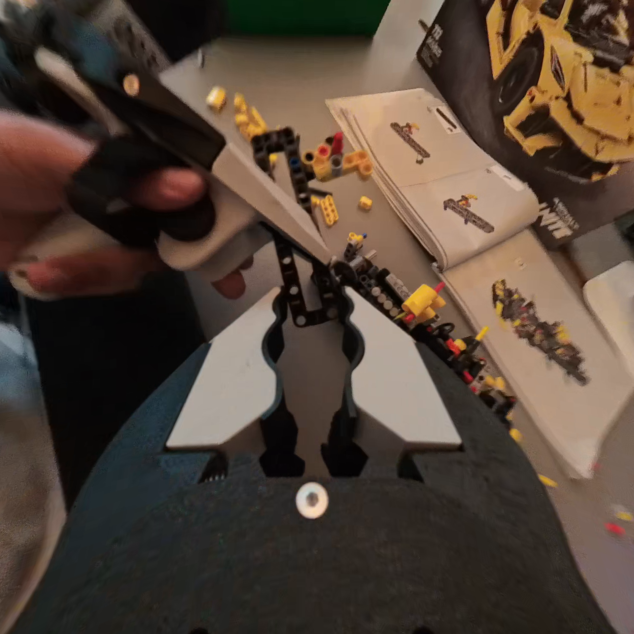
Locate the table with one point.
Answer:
(308, 68)

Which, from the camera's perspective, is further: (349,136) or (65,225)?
(349,136)

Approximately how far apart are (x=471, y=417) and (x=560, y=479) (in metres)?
0.33

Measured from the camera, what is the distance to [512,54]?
0.34m

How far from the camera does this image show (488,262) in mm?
336

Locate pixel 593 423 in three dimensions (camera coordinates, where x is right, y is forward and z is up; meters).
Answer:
(0.322, 0.310, -0.124)

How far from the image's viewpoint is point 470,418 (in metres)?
0.07

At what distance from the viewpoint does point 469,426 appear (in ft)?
0.22

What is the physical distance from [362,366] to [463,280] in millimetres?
286

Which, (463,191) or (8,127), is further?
(463,191)

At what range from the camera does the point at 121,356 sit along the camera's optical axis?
7.15 inches

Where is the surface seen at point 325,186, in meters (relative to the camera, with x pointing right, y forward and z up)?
(0.009, 0.306, 0.150)

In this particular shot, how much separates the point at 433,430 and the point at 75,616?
0.07 m

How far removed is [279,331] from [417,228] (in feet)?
0.89

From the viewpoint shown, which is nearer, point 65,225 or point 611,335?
point 65,225

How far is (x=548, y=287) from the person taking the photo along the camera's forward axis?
357 mm

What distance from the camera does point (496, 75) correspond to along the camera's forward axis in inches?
14.20

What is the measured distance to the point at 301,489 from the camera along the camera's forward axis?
51 mm
